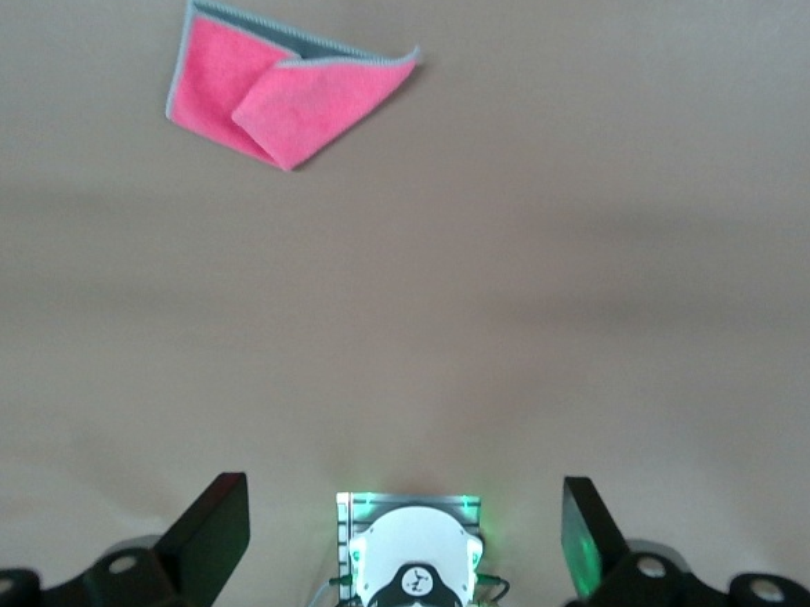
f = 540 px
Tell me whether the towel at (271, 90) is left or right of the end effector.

To grasp the towel at (271, 90), the jaws have to slide left.

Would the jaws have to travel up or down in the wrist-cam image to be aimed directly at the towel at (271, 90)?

As shown by the wrist cam, the gripper reaches the towel at (271, 90) in aim by moving up.

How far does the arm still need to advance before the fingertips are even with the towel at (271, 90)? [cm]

The fingertips would draw even with the towel at (271, 90) after a forward move of 33.5cm.

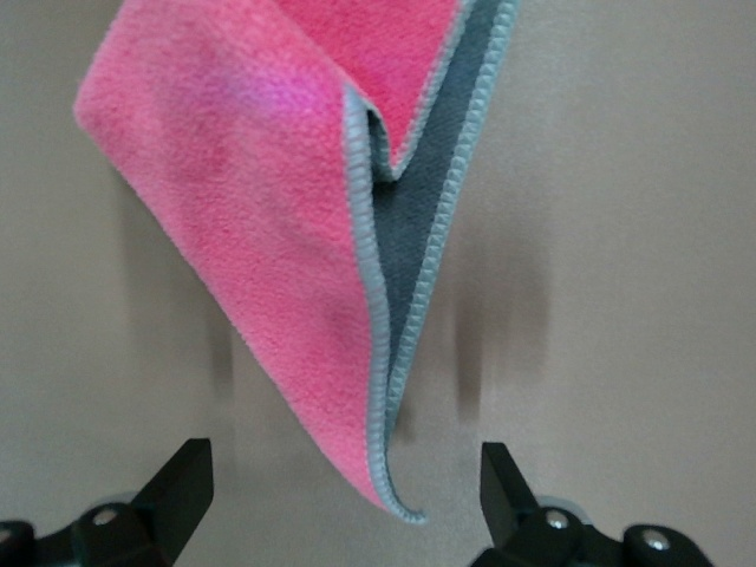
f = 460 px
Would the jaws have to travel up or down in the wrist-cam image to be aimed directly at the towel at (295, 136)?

As shown by the wrist cam, the gripper reaches the towel at (295, 136) in aim by moving up.

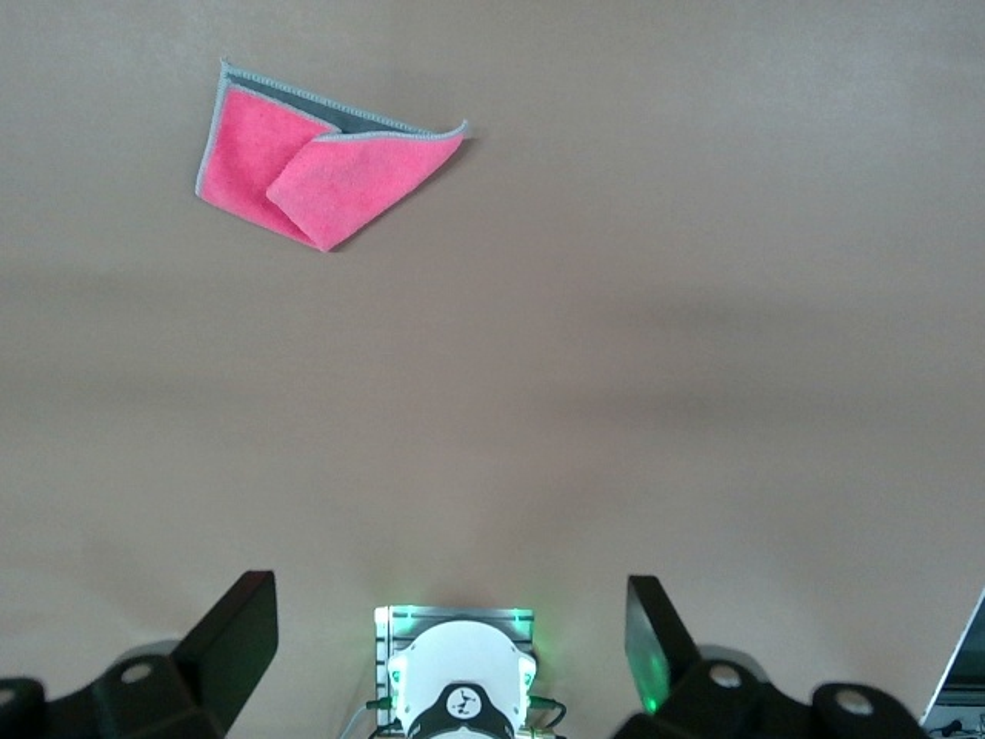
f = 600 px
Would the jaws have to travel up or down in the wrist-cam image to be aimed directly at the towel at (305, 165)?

As shown by the wrist cam, the gripper reaches the towel at (305, 165) in aim by moving up.

